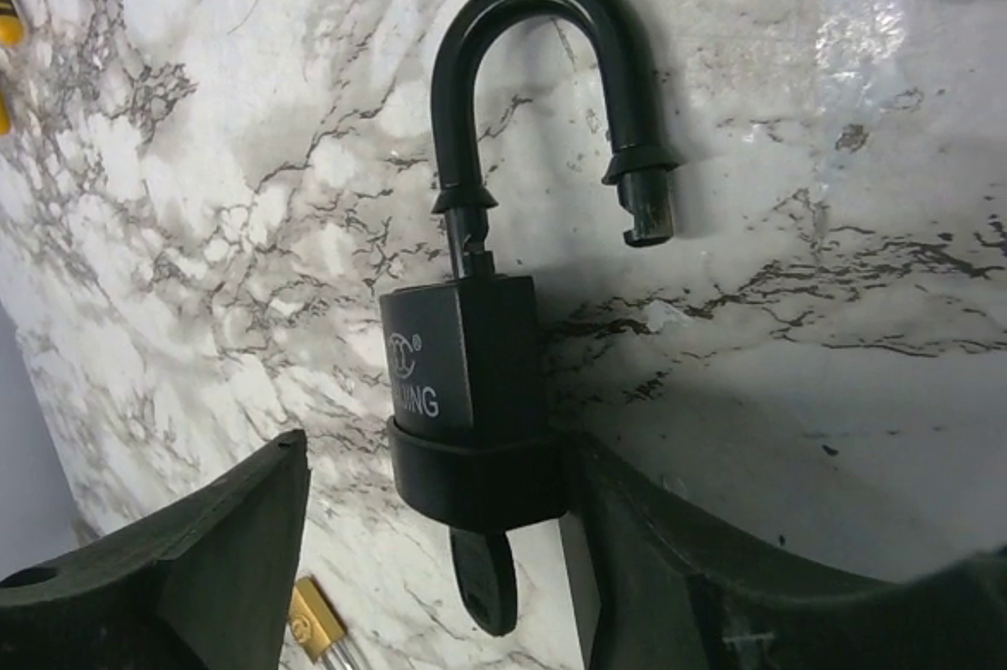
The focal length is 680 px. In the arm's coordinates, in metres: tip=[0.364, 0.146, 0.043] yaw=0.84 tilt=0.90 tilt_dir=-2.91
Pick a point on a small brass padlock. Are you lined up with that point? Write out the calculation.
Small brass padlock: at (317, 629)
Spot straight below the gripper: (436, 446)
Gap right in the image ≈ -0.109 m
Gap up in the image ≈ -0.146 m
Image right, in the arm's axes = (cos(yaw), sin(yaw)) = (cos(0.84), sin(0.84)) = (0.667, 0.745)
Image up, in the arm's axes = (-sin(yaw), cos(yaw)) = (-0.745, 0.667)
Move = gap right × image right + gap up × image up = -0.109 × (0.667, 0.745) + (-0.146) × (-0.745, 0.667) = (0.036, -0.179) m
Target = tip + move = (0.364, 0.146) + (0.036, -0.179) = (0.400, -0.033) m
Length of the move = √(0.036² + (-0.179)²) = 0.183 m
Lined up (within 0.02 m)? 0.183 ≥ 0.02, so no
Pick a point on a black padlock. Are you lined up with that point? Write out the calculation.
Black padlock: at (478, 466)
Spot straight below the gripper: (436, 446)
Gap right in the image ≈ 0.020 m
Gap up in the image ≈ 0.006 m, after correcting for the viewing angle (in raw pixels, the point is below the landing spot)
Image right, in the arm's axes = (cos(yaw), sin(yaw)) = (cos(0.84), sin(0.84)) = (0.667, 0.745)
Image up, in the arm's axes = (-sin(yaw), cos(yaw)) = (-0.745, 0.667)
Move = gap right × image right + gap up × image up = 0.020 × (0.667, 0.745) + 0.006 × (-0.745, 0.667) = (0.009, 0.019) m
Target = tip + move = (0.364, 0.146) + (0.009, 0.019) = (0.373, 0.165) m
Length of the move = √(0.009² + 0.019²) = 0.021 m
Lined up (within 0.02 m)? 0.021 ≥ 0.02, so no
